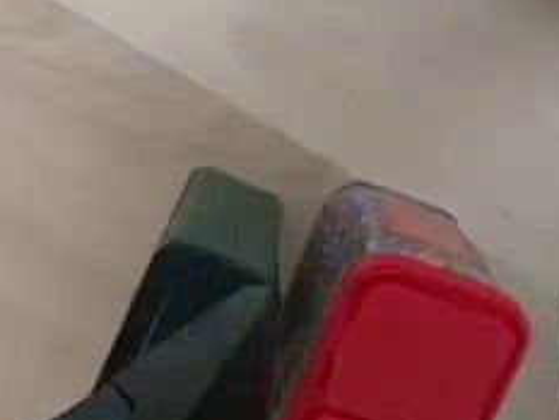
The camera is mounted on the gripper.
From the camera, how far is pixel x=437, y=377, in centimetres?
18.5 centimetres, roughly.
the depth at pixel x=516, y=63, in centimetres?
About 24.4 centimetres from the camera.
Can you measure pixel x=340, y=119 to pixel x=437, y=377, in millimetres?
roughly 96 millimetres
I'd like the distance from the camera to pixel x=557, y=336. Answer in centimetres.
Approximately 26.9 centimetres.
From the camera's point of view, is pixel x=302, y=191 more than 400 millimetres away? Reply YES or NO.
NO
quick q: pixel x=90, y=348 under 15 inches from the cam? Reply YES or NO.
YES
